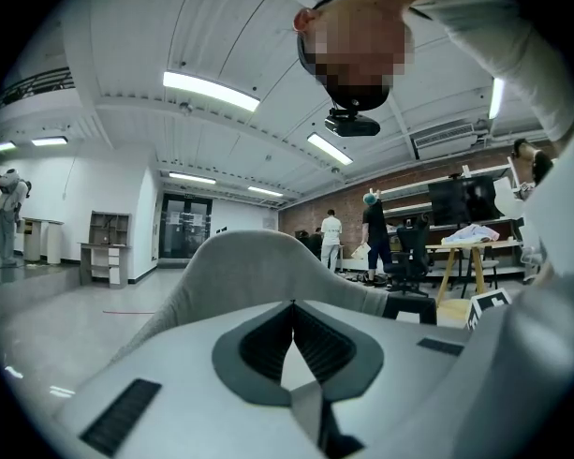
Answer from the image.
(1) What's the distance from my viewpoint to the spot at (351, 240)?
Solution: 3.92 meters
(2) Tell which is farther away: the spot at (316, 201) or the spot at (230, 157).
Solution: the spot at (316, 201)
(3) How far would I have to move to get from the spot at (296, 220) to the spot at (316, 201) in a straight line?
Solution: 1.21 meters
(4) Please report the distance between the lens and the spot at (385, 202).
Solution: 3.14 meters
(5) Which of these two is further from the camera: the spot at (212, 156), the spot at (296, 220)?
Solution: the spot at (296, 220)
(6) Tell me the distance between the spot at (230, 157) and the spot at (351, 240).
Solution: 3.94 meters
